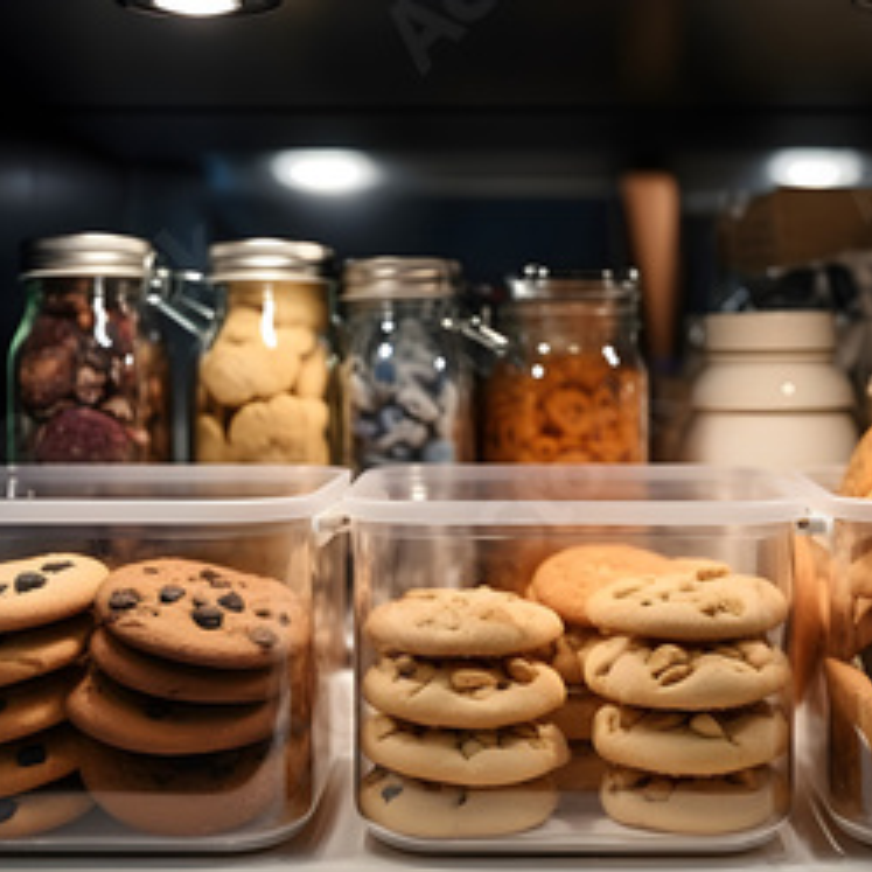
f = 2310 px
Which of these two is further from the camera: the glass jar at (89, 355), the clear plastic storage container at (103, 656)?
In this photo, of the glass jar at (89, 355) and the clear plastic storage container at (103, 656), the more distant one is the glass jar.
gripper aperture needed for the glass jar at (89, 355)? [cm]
The glass jar at (89, 355) is approximately 7.4 centimetres in width.
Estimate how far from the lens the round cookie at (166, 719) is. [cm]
From the viewpoint of this photo, the round cookie at (166, 719) is 89.3 centimetres away.
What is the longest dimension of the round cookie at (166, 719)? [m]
Measured end to end, the round cookie at (166, 719) is approximately 0.079 metres.
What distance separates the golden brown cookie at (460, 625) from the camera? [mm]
The camera sees the golden brown cookie at (460, 625) at a depth of 887 millimetres.
